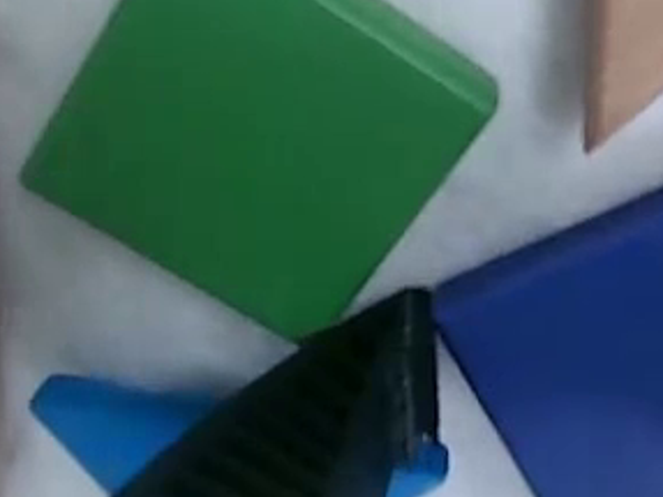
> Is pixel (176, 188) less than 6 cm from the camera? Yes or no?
no
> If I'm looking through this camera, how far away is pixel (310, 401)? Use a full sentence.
Relative to the camera, pixel (310, 401) sits at a depth of 10.5 cm.
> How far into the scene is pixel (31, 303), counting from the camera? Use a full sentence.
The picture puts pixel (31, 303) at a depth of 12.9 cm.
